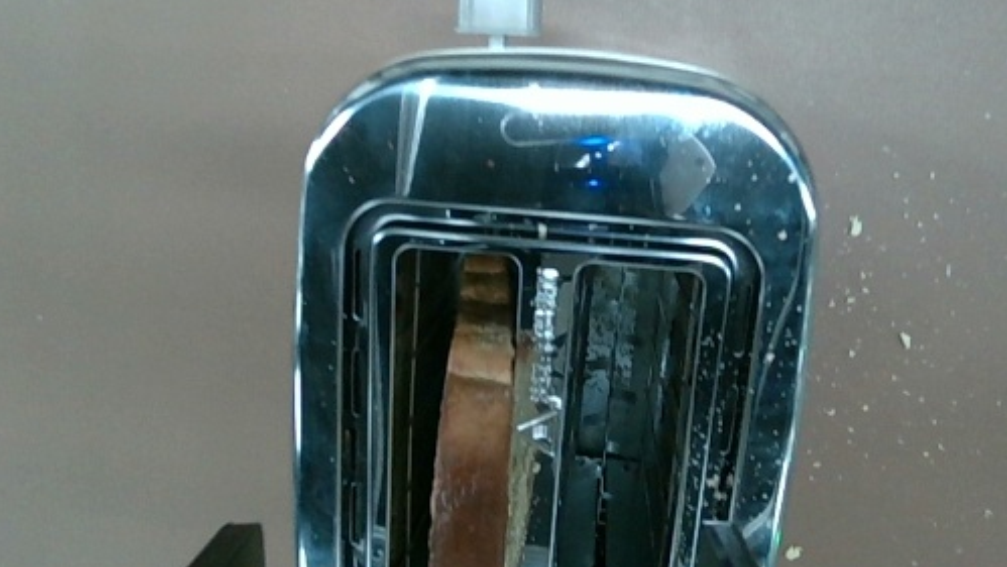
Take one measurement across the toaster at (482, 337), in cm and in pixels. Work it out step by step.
True size ≈ 14.7 cm
Edge pixels: (295, 337), (806, 337)
Size in pixels = 806 - 295 = 511 px
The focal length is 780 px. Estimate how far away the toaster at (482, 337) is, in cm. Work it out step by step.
Distance from the camera = focal length × true size / size in pixels = 780 × 14.7 / 511 = 22.4 cm
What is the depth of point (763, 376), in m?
0.220
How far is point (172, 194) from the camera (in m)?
0.415
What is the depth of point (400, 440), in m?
0.239
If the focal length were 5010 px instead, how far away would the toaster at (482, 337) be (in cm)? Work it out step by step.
Distance from the camera = focal length × true size / size in pixels = 5010 × 14.7 / 511 = 144.1 cm
